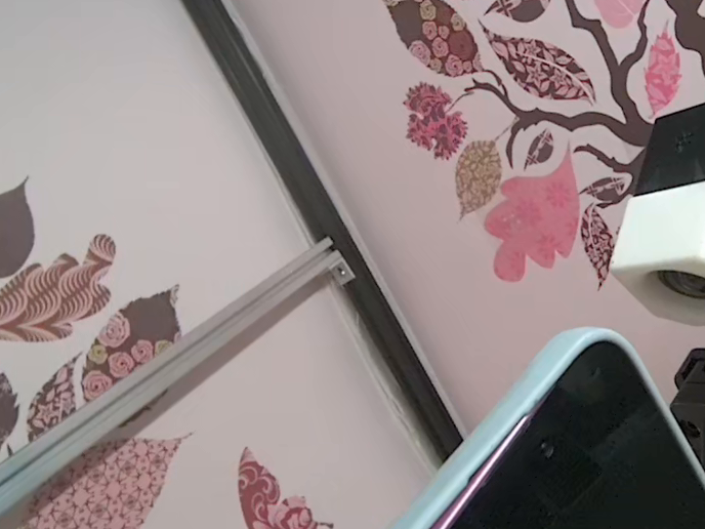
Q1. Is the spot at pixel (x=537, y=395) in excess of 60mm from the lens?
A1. yes

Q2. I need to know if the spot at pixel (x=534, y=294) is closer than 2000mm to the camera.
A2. yes

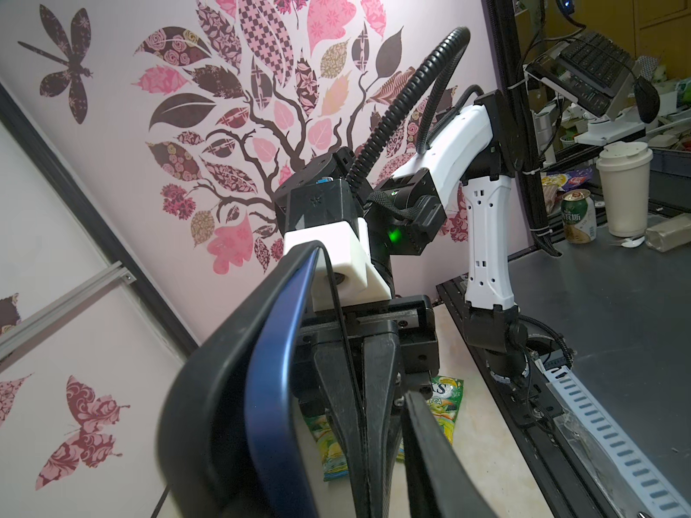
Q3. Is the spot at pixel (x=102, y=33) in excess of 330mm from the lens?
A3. yes

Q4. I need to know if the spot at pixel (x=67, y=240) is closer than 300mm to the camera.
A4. no

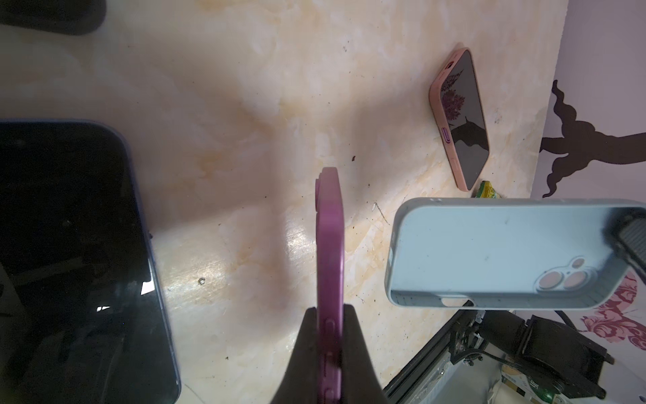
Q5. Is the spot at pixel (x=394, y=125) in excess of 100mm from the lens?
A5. yes

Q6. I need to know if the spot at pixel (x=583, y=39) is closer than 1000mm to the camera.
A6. yes

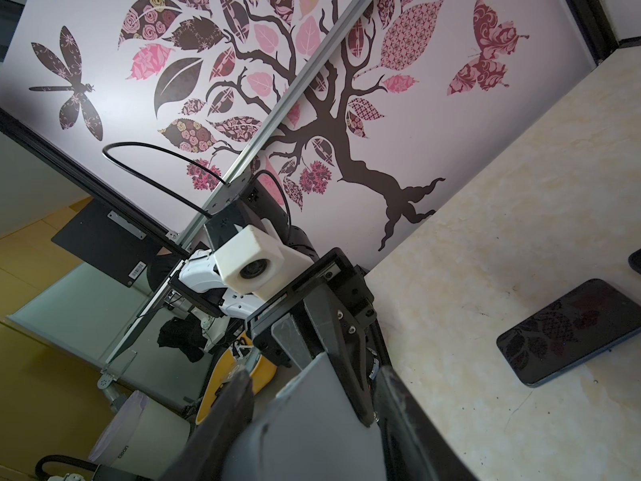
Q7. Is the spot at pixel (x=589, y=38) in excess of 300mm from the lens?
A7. yes

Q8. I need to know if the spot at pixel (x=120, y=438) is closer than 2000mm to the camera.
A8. yes

